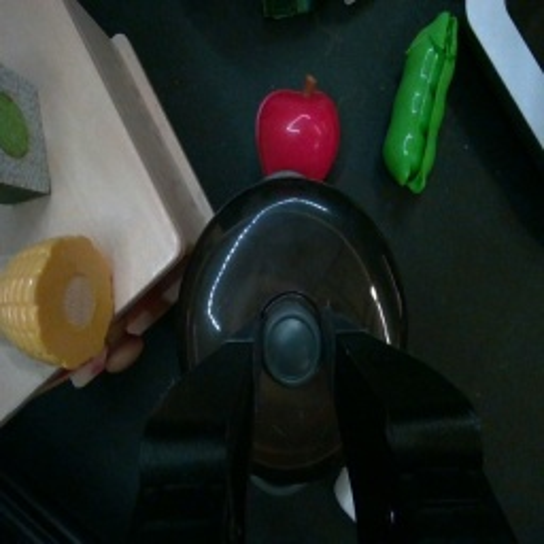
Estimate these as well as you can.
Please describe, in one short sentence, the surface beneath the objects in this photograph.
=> Most of the objects rest on a dark, nearly black surface.
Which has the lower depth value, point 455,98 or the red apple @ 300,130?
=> red apple @ 300,130
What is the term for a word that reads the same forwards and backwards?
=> A palindrome.
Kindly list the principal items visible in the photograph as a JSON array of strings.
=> ["red toy apple", "green toy pea pod", "yellow toy corn piece", "round dark glossy lid-like object", "light wooden structure", "grey block with a green spot", "black gripper"]
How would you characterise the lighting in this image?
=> Dim, with bright reflections on glossy surfaces.
